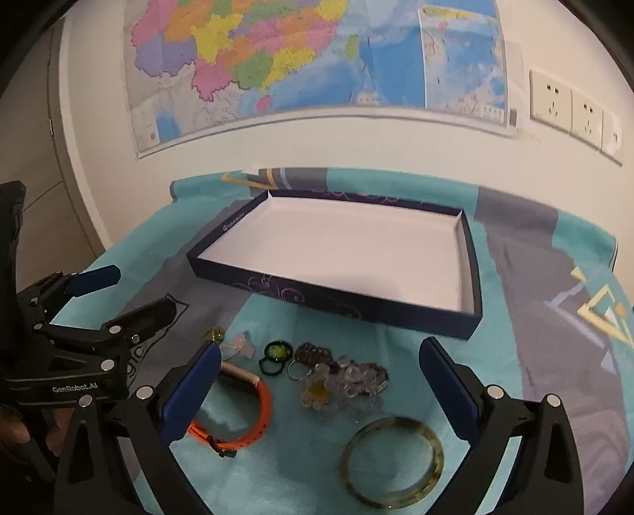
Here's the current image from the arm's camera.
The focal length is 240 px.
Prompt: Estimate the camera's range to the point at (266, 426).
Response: Somewhere near 0.127 m.

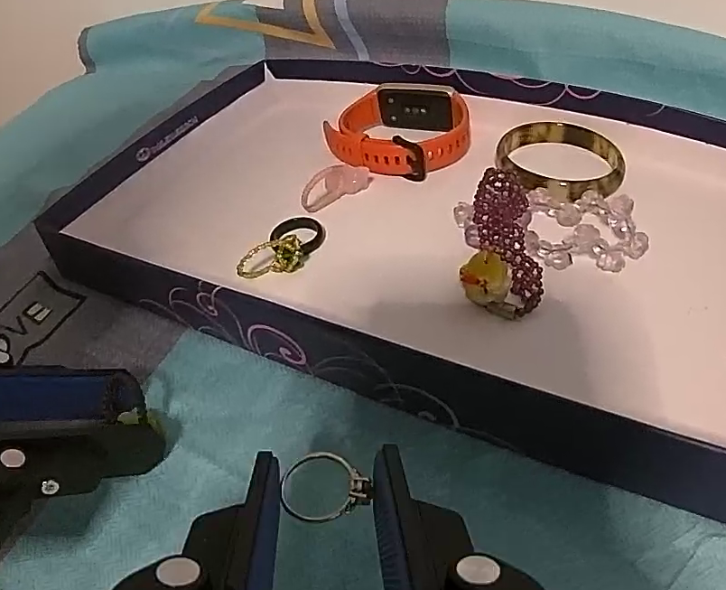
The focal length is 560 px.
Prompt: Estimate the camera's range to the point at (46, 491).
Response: Somewhere near 0.123 m.

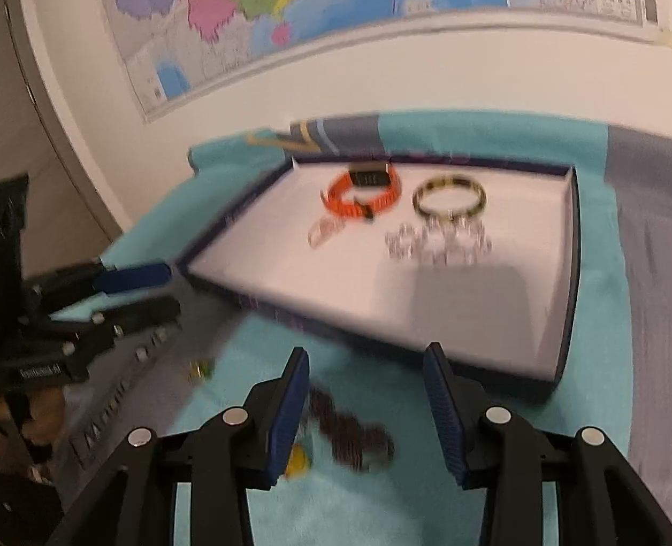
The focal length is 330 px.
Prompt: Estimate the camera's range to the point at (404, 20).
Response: Somewhere near 0.262 m.

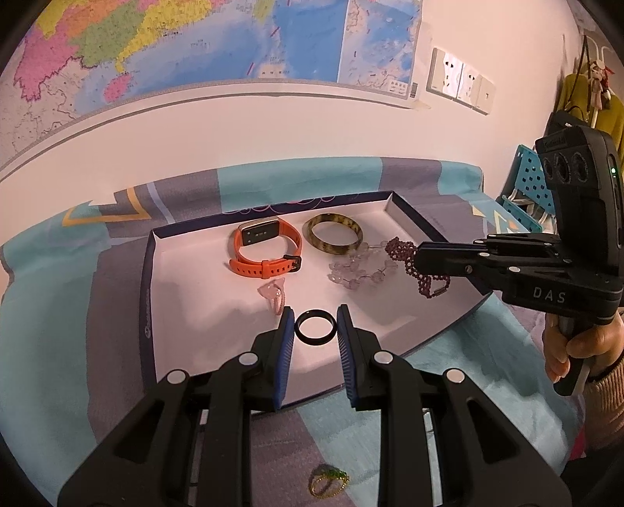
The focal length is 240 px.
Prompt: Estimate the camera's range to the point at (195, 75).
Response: Somewhere near 0.188 m.

